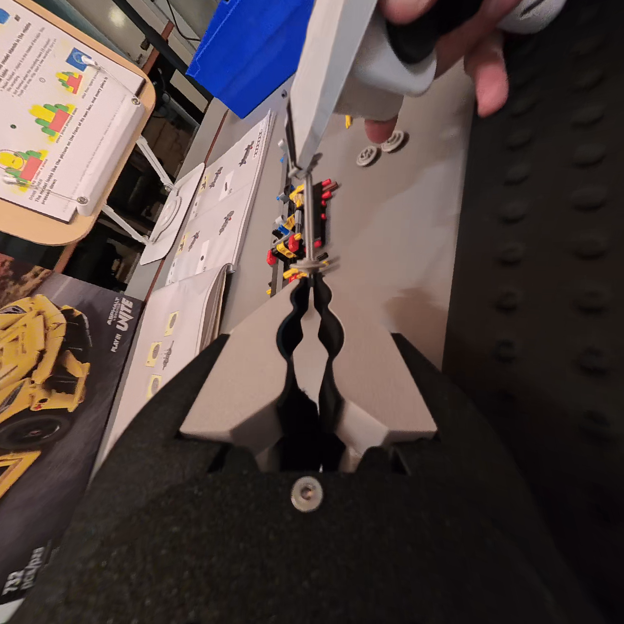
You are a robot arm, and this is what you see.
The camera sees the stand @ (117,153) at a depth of 0.413 m.
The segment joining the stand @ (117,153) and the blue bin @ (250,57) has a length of 0.252 m.
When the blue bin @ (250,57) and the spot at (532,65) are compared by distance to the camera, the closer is the spot at (532,65).
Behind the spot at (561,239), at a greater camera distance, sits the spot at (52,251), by 1.206 m.
